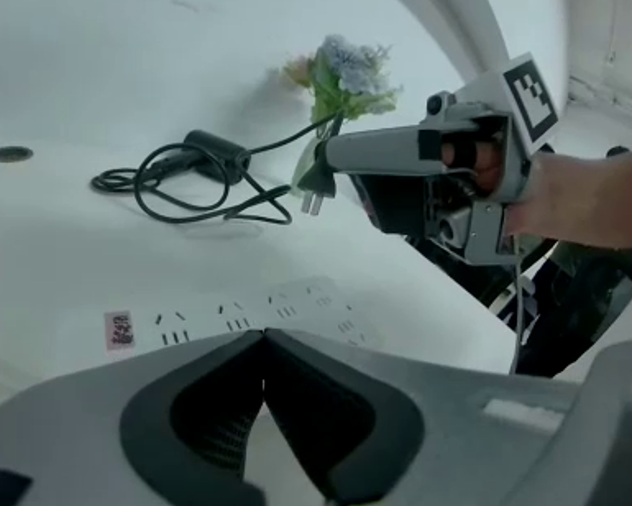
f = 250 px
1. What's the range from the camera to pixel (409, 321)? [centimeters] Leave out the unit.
32.7
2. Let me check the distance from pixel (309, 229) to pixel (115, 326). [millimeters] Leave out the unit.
327
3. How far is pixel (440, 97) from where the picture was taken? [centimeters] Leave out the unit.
18.6
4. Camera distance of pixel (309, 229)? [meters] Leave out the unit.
0.421
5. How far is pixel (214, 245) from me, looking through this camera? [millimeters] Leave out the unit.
273
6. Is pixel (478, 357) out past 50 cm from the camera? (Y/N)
N
